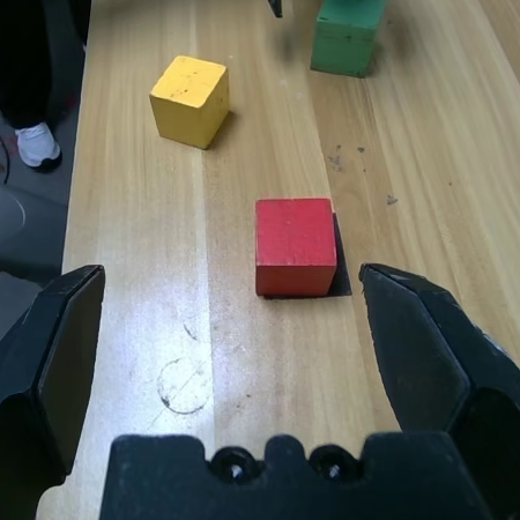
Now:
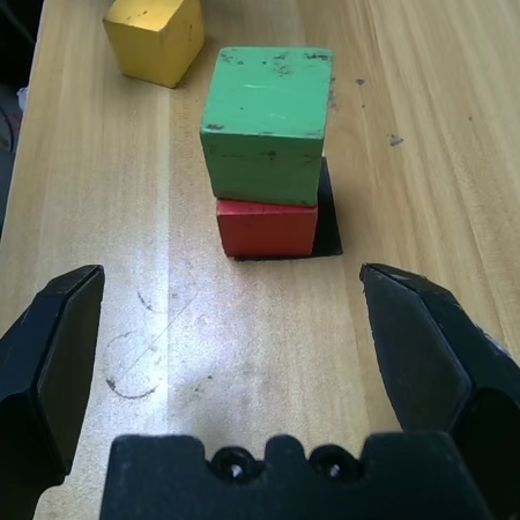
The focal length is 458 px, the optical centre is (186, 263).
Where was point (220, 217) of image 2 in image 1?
[259, 267]
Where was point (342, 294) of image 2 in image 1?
[352, 327]
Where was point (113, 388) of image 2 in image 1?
[168, 406]
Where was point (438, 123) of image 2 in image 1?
[425, 186]
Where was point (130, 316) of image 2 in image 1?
[178, 344]
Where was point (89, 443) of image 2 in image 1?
hidden
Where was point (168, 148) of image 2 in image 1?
[202, 202]
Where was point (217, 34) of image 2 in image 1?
[241, 106]
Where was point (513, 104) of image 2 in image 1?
[483, 173]
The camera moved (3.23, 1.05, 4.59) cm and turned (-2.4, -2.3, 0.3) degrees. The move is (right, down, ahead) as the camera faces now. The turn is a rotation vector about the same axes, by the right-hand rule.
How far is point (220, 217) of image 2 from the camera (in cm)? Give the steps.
Same point in image 1: (259, 267)
Lens distortion: small
Without the rotation = (259, 267) rotated by (2.4, 2.3, -0.3) degrees = (278, 247)
Disparity in x = 278 − 220 = 58 px
Pixels from centre = 278 − 186 = 92 px
Depth = (focal length × move right − pixels from centre × move ahead) ÷ disparity = (458 × 3.23 − 92 × 4.59) ÷ 58 = (1479.34 − 422.28) ÷ 58 = 1057.06 ÷ 58 = 18.2 cm
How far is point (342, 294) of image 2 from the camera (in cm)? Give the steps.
Same point in image 1: (352, 327)
Lens distortion: small
Without the rotation = (352, 327) rotated by (2.4, 2.3, -0.3) degrees = (373, 307)
Disparity in x = 373 − 342 = 31 px
Pixels from centre = 373 − 186 = 187 px
Depth = (focal length × move right − pixels from centre × move ahead) ÷ disparity = (458 × 3.23 − 187 × 4.59) ÷ 31 = (1479.34 − 858.33) ÷ 31 = 621.01 ÷ 31 = 20.0 cm
